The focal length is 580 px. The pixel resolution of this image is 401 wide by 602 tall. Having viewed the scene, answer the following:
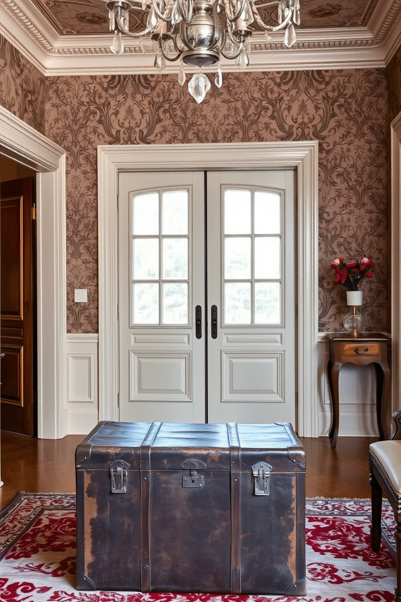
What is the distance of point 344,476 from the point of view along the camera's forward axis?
4.06m

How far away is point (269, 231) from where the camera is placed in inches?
205

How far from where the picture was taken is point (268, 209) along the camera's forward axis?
17.1ft

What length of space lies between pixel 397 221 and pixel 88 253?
104 inches

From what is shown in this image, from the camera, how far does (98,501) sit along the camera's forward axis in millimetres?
2416

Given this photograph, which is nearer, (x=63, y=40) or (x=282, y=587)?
(x=282, y=587)

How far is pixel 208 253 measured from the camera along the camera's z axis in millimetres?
5210

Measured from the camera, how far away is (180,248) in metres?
5.25

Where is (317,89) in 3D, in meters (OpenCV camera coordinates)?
(1.02, -1.83, 5.09)

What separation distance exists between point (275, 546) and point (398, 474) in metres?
0.58

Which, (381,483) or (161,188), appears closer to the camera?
(381,483)

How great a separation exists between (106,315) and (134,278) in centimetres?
42

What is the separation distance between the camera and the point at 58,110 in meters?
5.19

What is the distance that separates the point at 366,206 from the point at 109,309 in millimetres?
2423

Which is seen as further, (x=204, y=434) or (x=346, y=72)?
(x=346, y=72)

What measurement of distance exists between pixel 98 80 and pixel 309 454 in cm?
366

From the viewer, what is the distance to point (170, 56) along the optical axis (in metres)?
4.66

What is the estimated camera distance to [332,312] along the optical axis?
16.8 ft

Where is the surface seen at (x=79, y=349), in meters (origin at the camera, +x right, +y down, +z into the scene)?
(-1.09, 0.44, 5.24)

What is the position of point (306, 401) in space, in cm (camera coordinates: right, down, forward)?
(93, 87, 512)

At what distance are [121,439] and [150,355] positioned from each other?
8.80 ft
